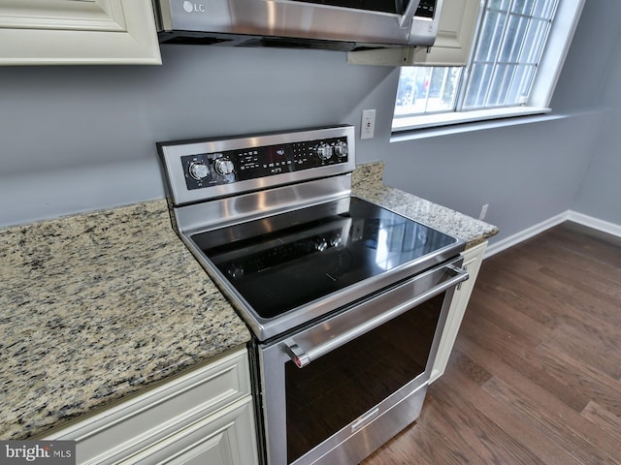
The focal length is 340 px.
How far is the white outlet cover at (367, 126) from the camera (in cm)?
138.1
